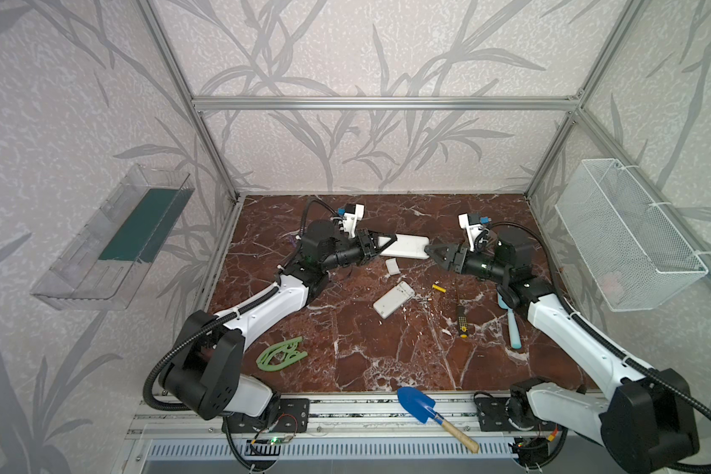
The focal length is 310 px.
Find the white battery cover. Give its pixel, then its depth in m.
(392, 265), 1.037 m
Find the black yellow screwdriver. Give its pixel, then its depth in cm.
(462, 310), 93.7 cm
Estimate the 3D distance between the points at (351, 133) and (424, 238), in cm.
50.4
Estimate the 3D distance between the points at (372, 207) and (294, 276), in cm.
63.2
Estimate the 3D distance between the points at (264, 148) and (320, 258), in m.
0.649
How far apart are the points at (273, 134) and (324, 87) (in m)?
0.258
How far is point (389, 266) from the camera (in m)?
1.033
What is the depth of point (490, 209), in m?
1.208
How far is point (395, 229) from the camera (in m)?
1.141
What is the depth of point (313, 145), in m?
1.120
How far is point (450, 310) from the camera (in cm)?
93.6
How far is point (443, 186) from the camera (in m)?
1.279
